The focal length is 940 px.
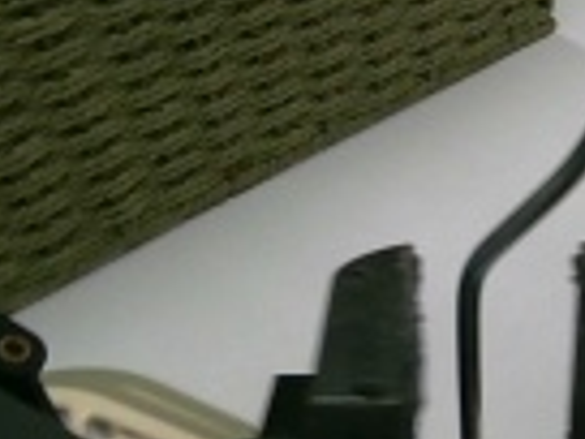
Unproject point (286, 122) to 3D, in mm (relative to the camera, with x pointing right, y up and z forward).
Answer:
(-1, 39, 389)

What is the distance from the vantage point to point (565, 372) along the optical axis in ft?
0.94

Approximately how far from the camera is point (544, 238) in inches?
13.33

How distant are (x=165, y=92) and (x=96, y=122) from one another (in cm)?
2.7

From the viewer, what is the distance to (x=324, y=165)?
15.73 inches

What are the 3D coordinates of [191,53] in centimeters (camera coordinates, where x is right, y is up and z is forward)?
(-3.5, 6.0, 35.4)

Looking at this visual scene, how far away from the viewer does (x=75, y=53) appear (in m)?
0.33

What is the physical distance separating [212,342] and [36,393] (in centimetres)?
17.4

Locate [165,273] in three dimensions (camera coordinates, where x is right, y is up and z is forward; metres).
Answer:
(-0.046, -0.021, 0.362)

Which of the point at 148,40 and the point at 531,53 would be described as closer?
the point at 148,40

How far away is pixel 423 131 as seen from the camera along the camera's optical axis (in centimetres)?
40.6

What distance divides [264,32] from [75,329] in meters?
0.13

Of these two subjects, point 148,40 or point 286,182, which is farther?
point 286,182

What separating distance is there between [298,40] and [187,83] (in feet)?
0.16

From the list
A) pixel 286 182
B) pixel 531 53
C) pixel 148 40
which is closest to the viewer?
pixel 148 40

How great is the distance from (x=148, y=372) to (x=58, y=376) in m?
0.03

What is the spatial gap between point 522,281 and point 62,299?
170mm

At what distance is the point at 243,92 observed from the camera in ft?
1.22

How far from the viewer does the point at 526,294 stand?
12.51 inches

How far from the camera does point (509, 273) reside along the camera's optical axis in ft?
1.07

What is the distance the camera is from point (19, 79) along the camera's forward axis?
32.2cm

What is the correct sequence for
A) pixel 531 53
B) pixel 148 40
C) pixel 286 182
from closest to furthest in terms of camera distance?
pixel 148 40 → pixel 286 182 → pixel 531 53
